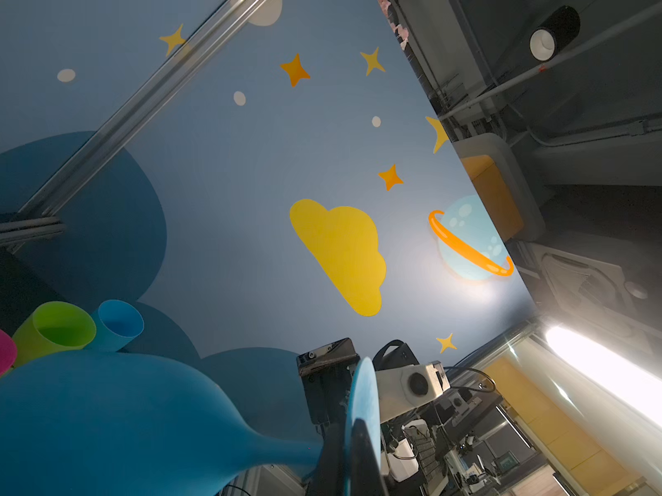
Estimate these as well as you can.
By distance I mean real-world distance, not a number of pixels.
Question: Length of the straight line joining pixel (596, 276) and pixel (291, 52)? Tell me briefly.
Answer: About 2934 mm, straight-line.

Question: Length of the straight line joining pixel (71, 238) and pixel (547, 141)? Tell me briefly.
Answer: About 3274 mm, straight-line.

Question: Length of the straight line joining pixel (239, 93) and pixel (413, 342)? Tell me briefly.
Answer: About 746 mm, straight-line.

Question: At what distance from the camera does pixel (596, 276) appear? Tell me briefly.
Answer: Close to 2266 mm.

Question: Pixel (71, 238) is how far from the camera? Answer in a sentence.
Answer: Pixel (71, 238) sits about 683 mm away.

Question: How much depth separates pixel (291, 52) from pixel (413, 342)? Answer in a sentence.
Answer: I'd say 174 mm.

